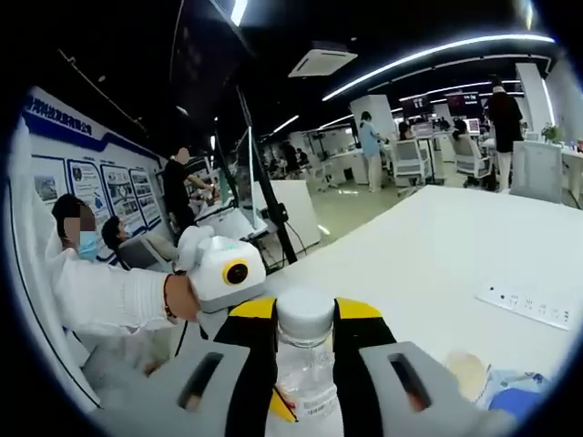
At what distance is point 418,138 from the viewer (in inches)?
102.15

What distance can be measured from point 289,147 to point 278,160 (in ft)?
1.548

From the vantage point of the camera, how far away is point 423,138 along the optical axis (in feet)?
8.513

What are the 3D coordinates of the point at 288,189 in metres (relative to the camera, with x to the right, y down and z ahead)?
(-0.139, -0.233, 1.983)

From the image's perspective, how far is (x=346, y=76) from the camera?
348.6cm

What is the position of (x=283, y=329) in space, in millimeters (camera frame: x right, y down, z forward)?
(-10, 68, 97)

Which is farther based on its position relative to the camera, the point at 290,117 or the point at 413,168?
the point at 290,117

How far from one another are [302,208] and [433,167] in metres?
2.580

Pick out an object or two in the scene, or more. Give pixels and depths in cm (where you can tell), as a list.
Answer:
- cap [304,314]: 9.0 cm
- blue-and-white packet [515,401]
- paper cup [465,373]

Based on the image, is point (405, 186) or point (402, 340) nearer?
point (402, 340)

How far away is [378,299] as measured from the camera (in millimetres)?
328

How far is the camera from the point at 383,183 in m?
3.602

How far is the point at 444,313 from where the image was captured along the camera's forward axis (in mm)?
226

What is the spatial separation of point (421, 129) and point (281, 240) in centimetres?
326.8

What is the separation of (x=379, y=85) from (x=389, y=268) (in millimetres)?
5941

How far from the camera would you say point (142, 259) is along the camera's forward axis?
1.074m

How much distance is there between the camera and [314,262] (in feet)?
1.719
